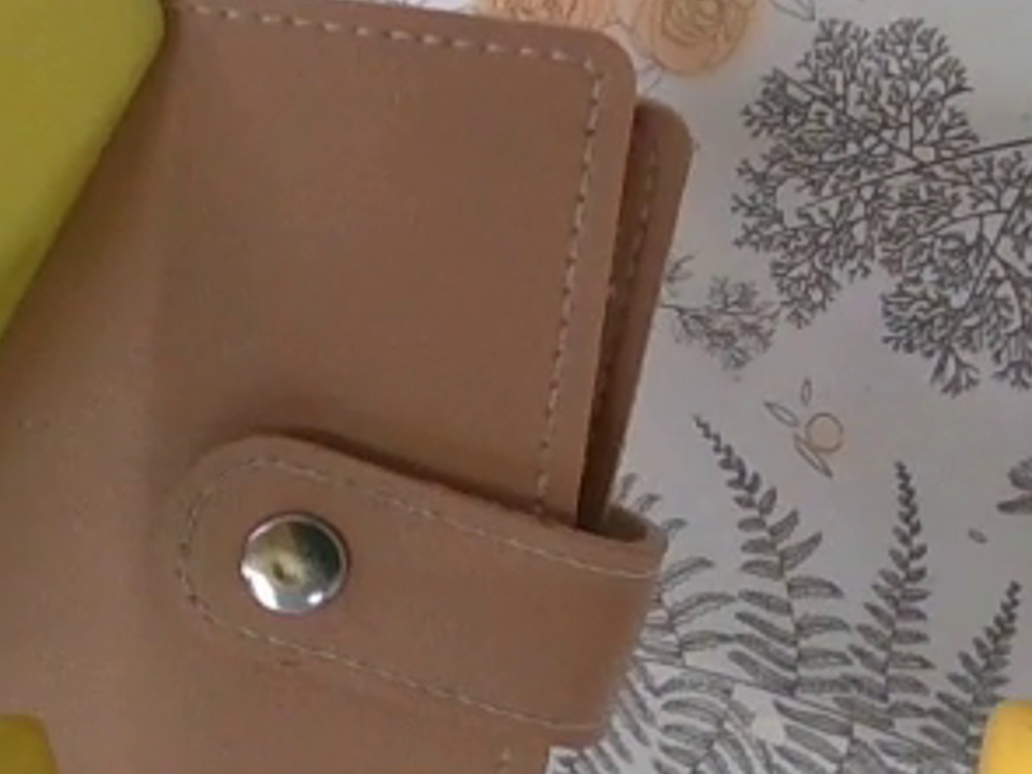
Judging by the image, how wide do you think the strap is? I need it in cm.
I'd say 2.0 centimeters.
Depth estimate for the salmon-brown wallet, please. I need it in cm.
Roughly 12.8 centimeters from the viewpoint.
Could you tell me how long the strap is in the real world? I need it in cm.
Best guess, 4.5 centimeters.
